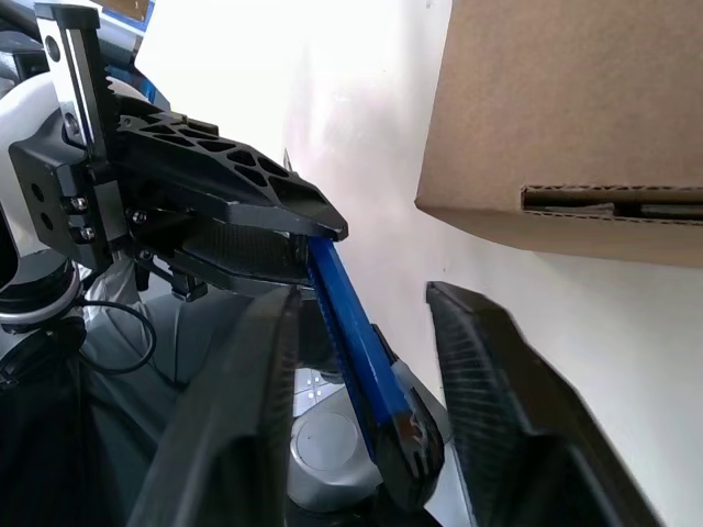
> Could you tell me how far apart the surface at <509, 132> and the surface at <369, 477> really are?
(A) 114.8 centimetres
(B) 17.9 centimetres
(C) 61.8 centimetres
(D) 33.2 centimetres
(D) 33.2 centimetres
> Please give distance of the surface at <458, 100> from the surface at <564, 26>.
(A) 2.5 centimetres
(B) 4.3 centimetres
(A) 2.5 centimetres
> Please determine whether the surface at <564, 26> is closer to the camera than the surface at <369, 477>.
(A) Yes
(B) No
(A) Yes
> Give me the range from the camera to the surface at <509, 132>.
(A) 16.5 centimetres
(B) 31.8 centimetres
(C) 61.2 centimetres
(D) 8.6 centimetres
(D) 8.6 centimetres
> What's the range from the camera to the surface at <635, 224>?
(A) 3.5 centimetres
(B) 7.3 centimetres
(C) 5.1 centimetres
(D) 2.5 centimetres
(B) 7.3 centimetres
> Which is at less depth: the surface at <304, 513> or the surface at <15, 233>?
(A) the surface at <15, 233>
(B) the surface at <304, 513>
(A) the surface at <15, 233>
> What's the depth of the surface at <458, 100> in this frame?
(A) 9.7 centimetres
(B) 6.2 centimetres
(A) 9.7 centimetres
